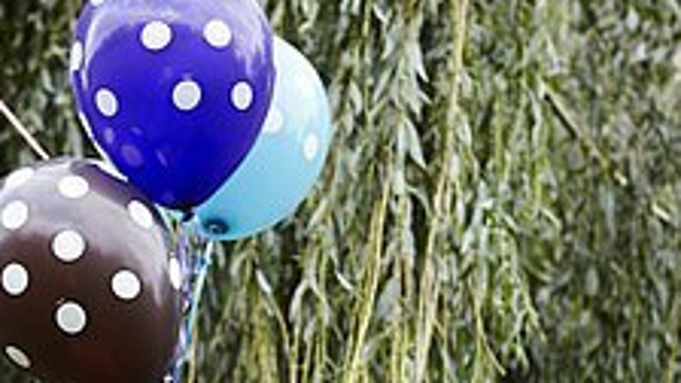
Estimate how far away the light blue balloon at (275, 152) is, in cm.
311.5
